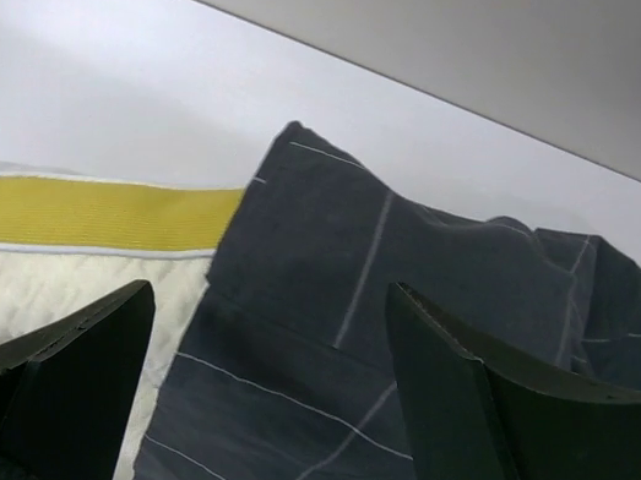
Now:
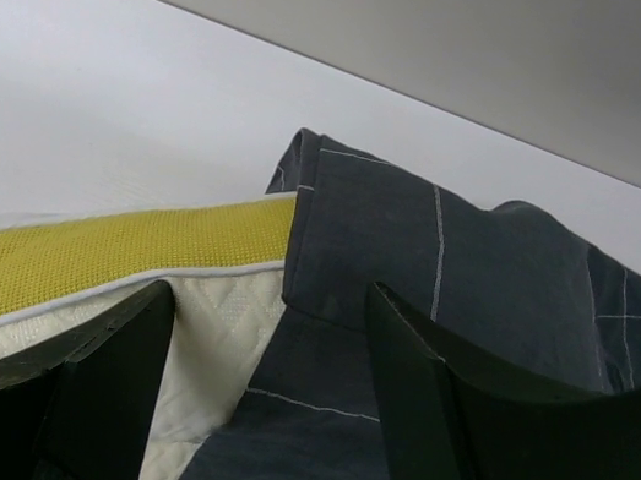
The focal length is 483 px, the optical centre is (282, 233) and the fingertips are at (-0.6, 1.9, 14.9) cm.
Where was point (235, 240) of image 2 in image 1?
[191, 225]
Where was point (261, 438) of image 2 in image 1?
[198, 399]
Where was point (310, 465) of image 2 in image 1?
[245, 432]
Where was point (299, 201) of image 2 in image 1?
[247, 193]
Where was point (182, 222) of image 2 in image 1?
[156, 201]
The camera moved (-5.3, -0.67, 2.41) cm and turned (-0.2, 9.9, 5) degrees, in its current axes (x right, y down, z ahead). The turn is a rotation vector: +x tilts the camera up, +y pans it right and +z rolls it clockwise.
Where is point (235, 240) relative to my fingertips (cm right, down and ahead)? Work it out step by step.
Same point in image 1: (191, 225)
Lens distortion: small
Without the rotation = (191, 225) rotated by (0.2, -9.9, -5) degrees = (100, 235)
Disparity in x = 100 - 235 = -135 px
Pixels from centre = 100 - 282 = -182 px
Depth = (focal length * move right - pixels from centre * move ahead) / disparity = (483 * (-5.3) - (-182) * 2.41) / (-135) = (-2559.9 - (-438.62)) / (-135) = -2121.28 / (-135) = 15.7 cm
Right of the camera = (x - centre x) * depth / focal length = (235 - 282) * 15.7 / 483 = -1.5 cm
Down from the camera = (y - centre y) * depth / focal length = (240 - 233) * 15.7 / 483 = 0.2 cm
Offset = (right, down, depth) - fingertips = (-1.5, 0.2, 15.7) - (-0.6, 1.9, 14.9) = (-0.9, -1.7, 0.8) cm
Is that point where the fingertips would close? no
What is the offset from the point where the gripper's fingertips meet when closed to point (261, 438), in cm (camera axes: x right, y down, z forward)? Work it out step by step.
Same point in image 1: (198, 399)
Lens distortion: small
Without the rotation = (198, 399) rotated by (0.2, -9.9, -5) degrees = (124, 415)
Disparity in x = 124 - 261 = -137 px
Pixels from centre = 124 - 282 = -158 px
Depth = (focal length * move right - pixels from centre * move ahead) / disparity = (483 * (-5.3) - (-158) * 2.41) / (-137) = (-2559.9 - (-380.78)) / (-137) = -2179.12 / (-137) = 15.9 cm
Right of the camera = (x - centre x) * depth / focal length = (261 - 282) * 15.9 / 483 = -0.7 cm
Down from the camera = (y - centre y) * depth / focal length = (438 - 233) * 15.9 / 483 = 6.7 cm
Offset = (right, down, depth) - fingertips = (-0.7, 6.7, 15.9) - (-0.6, 1.9, 14.9) = (-0.1, 4.8, 1.0) cm
Is that point where the fingertips would close? no
